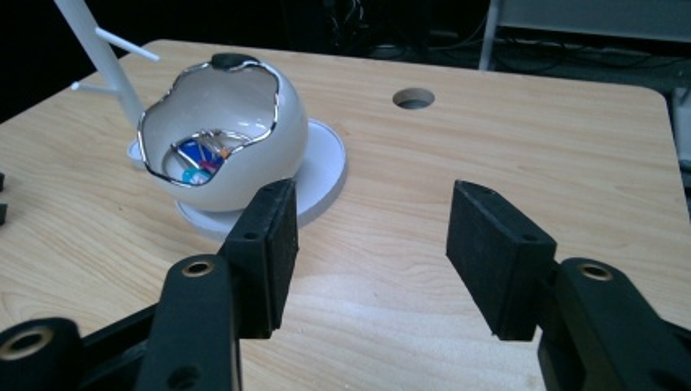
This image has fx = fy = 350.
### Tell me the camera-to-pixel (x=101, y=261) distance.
The range from the camera to pixel (x=101, y=261) is 30.4 centimeters.

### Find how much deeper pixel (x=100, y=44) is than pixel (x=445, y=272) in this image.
In this image, pixel (x=100, y=44) is behind pixel (x=445, y=272) by roughly 5.7 centimeters.

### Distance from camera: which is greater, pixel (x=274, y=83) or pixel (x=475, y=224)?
Out of pixel (x=274, y=83) and pixel (x=475, y=224), the one further from the camera is pixel (x=274, y=83).

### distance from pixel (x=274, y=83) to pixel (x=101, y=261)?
Measured in 3D, the distance from pixel (x=274, y=83) to pixel (x=101, y=261) is 21.4 centimeters.

